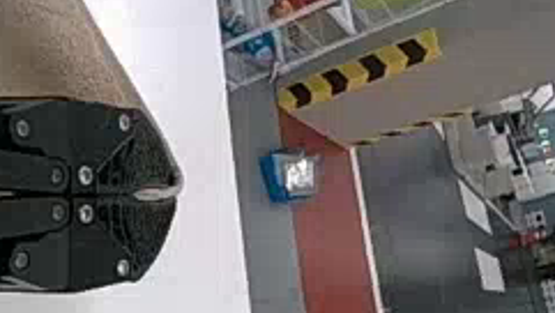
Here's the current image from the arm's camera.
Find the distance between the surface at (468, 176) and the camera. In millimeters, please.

6935 mm

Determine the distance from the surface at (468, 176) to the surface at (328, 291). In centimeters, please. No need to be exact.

524 cm

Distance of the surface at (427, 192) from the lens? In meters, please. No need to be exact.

4.73 m

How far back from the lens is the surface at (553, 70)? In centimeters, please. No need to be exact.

237 cm

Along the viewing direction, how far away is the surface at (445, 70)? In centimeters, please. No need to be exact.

229 cm

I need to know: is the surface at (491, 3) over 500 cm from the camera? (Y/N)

N

